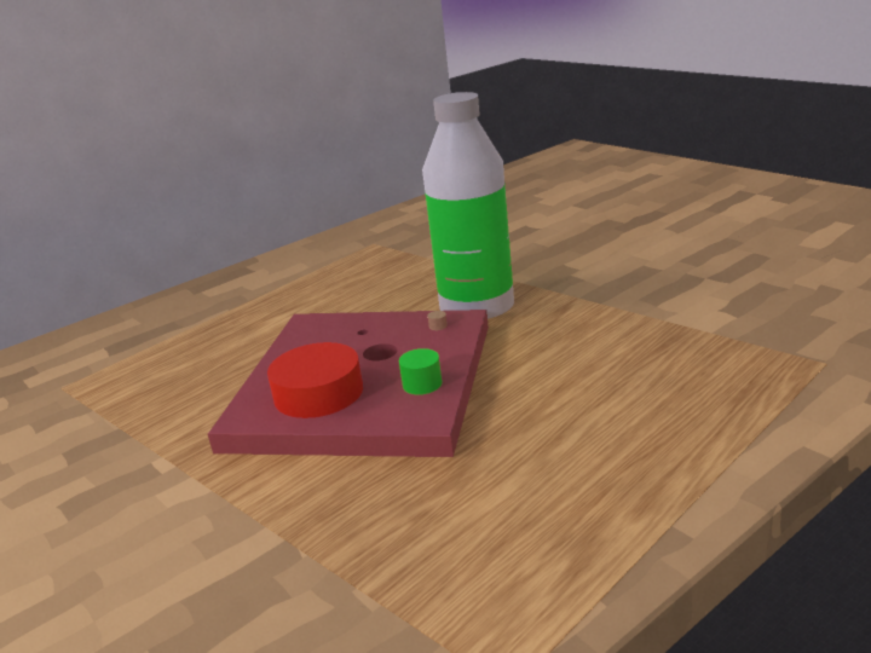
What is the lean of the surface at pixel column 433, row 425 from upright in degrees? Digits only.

90

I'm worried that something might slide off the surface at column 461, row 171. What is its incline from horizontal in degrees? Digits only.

64

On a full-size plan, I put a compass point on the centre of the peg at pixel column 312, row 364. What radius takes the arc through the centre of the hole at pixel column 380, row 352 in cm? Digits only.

5.7

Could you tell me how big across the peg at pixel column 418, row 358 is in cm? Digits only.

2.4

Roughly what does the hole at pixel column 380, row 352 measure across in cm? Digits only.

2.3

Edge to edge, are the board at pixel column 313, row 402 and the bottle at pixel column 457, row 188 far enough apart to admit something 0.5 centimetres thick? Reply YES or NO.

YES.

